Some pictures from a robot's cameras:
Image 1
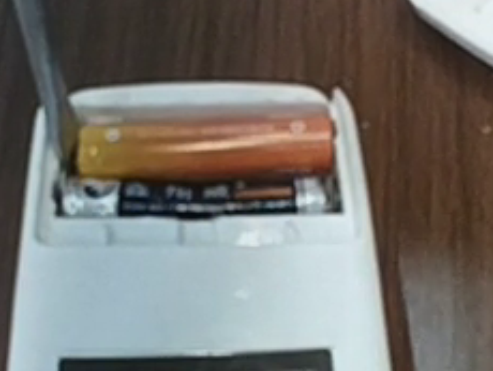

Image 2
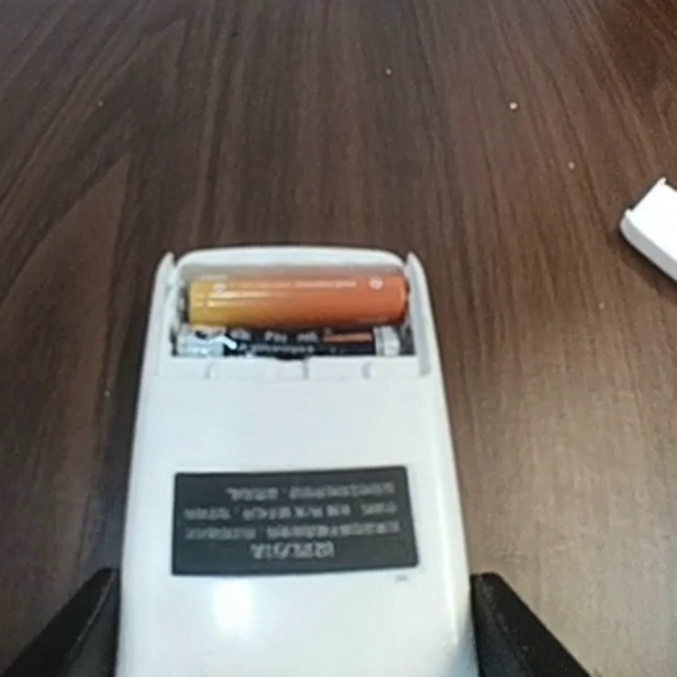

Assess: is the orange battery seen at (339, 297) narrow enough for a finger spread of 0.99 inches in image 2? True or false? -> true
